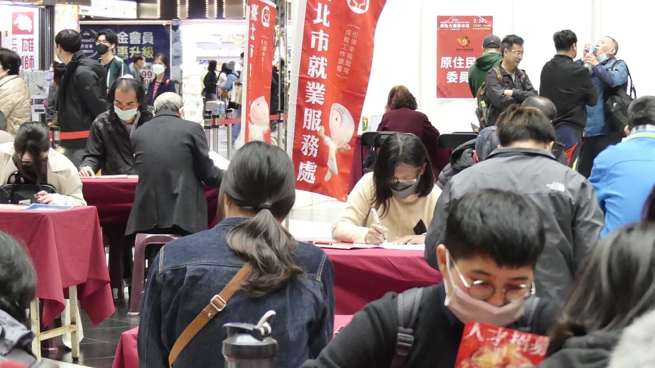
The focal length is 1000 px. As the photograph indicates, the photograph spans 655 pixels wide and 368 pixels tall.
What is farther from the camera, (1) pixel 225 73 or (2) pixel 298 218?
(1) pixel 225 73

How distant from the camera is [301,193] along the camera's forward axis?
12.2m

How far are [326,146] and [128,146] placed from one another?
2.18 metres

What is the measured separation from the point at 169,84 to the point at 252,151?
14.4 m

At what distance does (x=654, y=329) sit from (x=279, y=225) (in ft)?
6.03

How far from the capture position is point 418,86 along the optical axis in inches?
463

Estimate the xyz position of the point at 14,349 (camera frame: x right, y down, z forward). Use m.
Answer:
(-0.60, 0.31, 1.88)

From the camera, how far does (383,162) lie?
15.3 feet

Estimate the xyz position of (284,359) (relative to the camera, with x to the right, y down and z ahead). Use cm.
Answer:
(-12, 47, 268)

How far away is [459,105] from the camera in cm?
1171

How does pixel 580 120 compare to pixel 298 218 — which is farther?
pixel 298 218

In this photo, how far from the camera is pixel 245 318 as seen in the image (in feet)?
8.77

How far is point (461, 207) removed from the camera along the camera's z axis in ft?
6.63

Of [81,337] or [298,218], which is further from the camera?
[298,218]

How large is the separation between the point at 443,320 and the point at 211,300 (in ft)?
2.84

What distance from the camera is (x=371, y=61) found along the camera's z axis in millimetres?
5995

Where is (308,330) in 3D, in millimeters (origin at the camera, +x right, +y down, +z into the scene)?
(-54, 407, 2768)

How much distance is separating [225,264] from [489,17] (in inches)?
371

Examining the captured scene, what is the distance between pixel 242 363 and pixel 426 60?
10107 mm

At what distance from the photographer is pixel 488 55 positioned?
9384 mm

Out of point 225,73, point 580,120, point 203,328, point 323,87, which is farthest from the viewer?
point 225,73

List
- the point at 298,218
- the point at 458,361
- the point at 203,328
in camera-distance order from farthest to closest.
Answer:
the point at 298,218
the point at 203,328
the point at 458,361

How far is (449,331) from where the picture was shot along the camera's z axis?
78.9 inches
